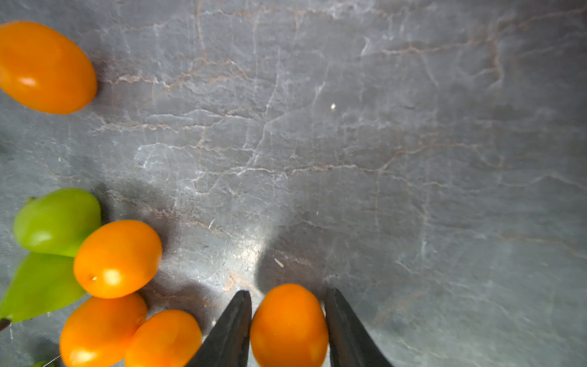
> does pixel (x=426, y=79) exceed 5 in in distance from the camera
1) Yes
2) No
2) No
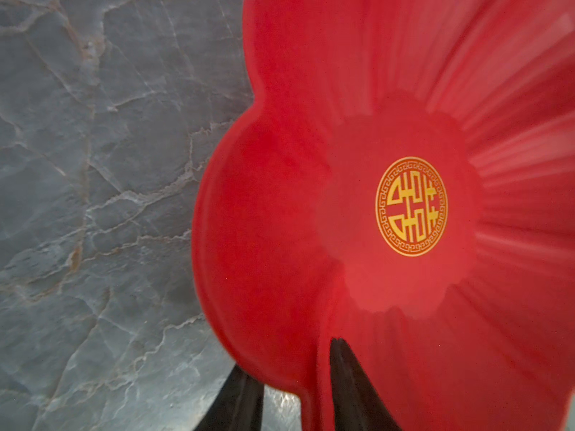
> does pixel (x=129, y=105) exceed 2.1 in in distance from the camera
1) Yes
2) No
1) Yes
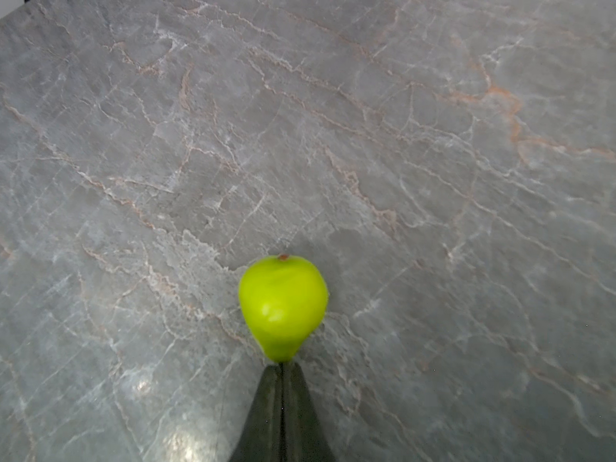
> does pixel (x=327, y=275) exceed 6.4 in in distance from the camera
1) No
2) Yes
1) No
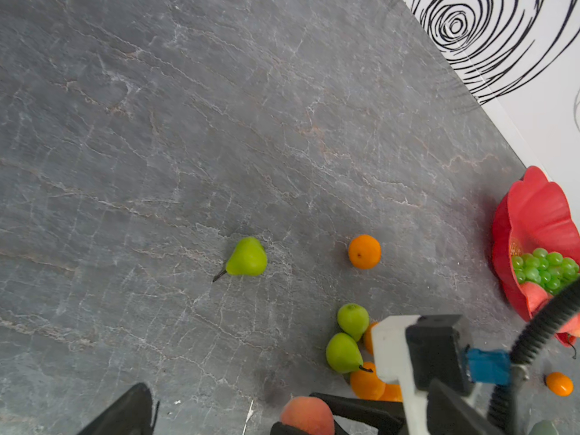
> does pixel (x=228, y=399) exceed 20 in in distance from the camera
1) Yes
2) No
2) No
